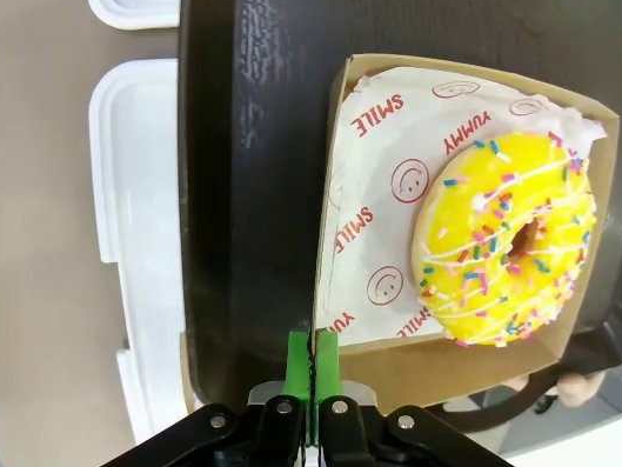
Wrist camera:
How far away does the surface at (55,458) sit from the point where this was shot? The camera sees the surface at (55,458) at a depth of 45.8 cm.
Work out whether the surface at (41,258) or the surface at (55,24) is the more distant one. Seen from the camera, of the surface at (41,258) and the surface at (55,24) the further one is the surface at (41,258).
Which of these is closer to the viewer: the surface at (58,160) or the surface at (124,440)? Depth-wise, of the surface at (58,160) and the surface at (124,440), the nearer is the surface at (58,160).
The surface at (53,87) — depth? The camera's distance to the surface at (53,87) comes out to 33.1 cm.
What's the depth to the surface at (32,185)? From where the picture was taken, the surface at (32,185) is about 35.5 cm away.
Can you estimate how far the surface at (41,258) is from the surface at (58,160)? In the real scene, the surface at (58,160) and the surface at (41,258) are separated by 10.6 cm, point to point.
